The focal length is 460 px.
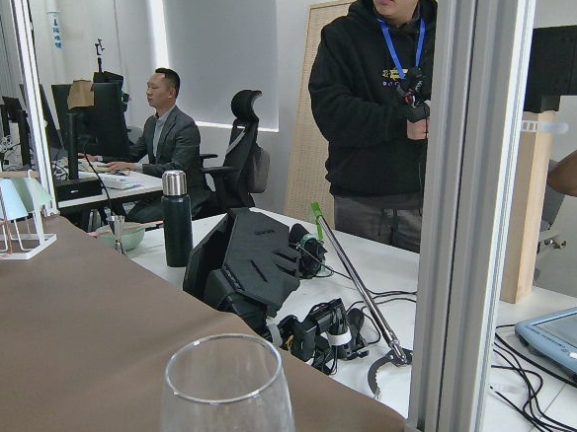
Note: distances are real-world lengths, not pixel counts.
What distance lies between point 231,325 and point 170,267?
1.824ft

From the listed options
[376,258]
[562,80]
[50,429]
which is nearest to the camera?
[50,429]

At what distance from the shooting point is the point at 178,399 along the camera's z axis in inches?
9.27

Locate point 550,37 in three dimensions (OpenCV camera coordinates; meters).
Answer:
(0.473, -0.322, 0.812)

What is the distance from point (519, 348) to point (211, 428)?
2.375 ft

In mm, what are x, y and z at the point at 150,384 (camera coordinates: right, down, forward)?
(-167, 204, 556)

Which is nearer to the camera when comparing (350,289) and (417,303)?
(417,303)

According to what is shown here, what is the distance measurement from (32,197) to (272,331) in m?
0.629

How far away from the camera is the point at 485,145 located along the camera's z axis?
0.345 meters

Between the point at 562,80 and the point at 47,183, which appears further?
the point at 47,183

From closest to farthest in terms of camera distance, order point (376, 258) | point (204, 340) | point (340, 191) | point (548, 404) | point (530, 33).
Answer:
point (204, 340) < point (530, 33) < point (548, 404) < point (376, 258) < point (340, 191)

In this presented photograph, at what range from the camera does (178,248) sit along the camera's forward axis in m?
1.171

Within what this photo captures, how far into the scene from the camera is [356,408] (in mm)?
503

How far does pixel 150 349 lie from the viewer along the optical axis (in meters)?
0.628

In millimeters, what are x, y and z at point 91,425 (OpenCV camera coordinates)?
(-210, 224, 490)

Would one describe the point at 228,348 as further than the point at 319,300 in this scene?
No

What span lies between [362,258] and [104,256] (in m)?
0.626

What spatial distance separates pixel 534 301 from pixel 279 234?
56.3cm

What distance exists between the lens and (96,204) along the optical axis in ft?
6.362

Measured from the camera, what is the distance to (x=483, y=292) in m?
0.366

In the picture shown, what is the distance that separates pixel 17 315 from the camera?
728mm

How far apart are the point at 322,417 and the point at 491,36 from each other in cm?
40.0

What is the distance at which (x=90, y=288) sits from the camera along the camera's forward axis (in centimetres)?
82.0
